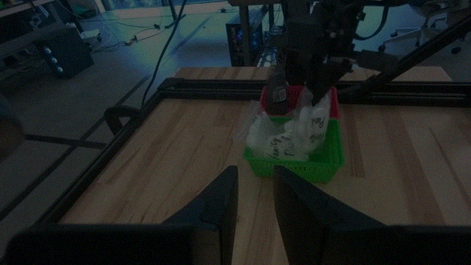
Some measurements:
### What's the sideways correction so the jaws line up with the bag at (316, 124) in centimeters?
right by 11.4 cm

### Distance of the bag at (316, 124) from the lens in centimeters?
37.7 cm

